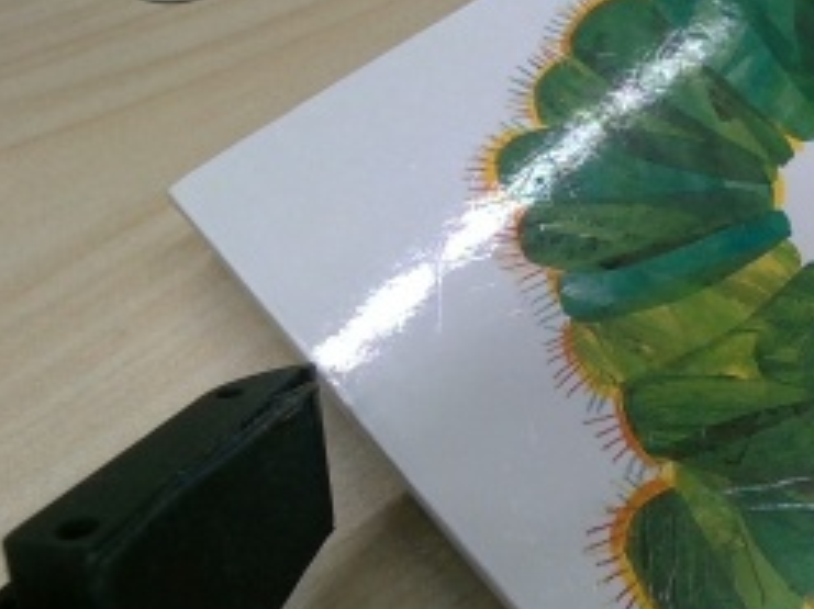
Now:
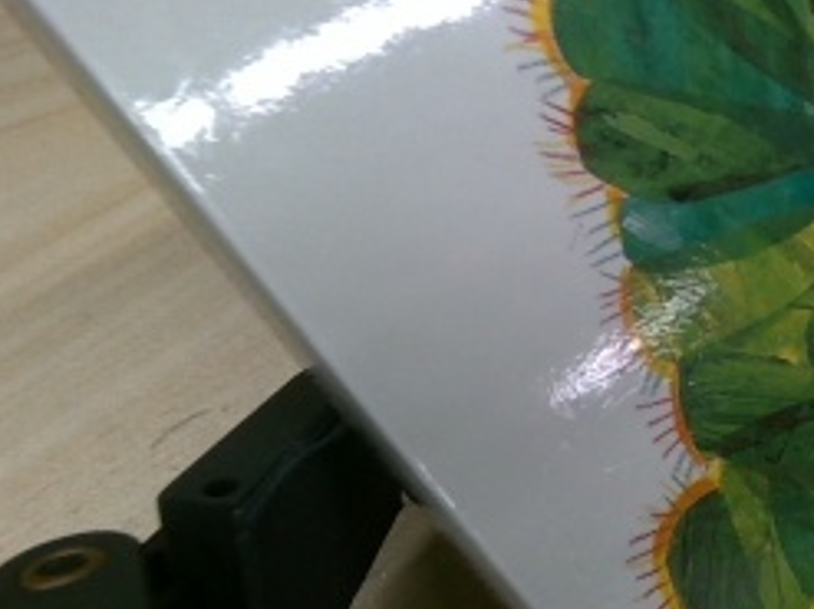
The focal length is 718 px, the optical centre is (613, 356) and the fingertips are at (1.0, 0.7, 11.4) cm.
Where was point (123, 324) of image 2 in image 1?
[158, 340]
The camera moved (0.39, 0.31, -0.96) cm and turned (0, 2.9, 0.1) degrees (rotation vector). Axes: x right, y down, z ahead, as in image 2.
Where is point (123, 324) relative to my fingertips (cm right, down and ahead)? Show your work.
Same point in image 1: (158, 340)
Lens distortion: small, but the parallax is too slight for a reliable depth
Estimated depth ≈ 12.0 cm
Right of the camera = (x − centre x) × depth / focal length = (123 − 613) × 12.0 / 718 = -8.2 cm
Down from the camera = (y − centre y) × depth / focal length = (324 − 356) × 12.0 / 718 = -0.5 cm
Offset = (right, down, depth) − fingertips = (-8.2, -0.5, 12.0) − (1.0, 0.7, 11.4) = (-9.2, -1.2, 0.6) cm
Between the fingers? no
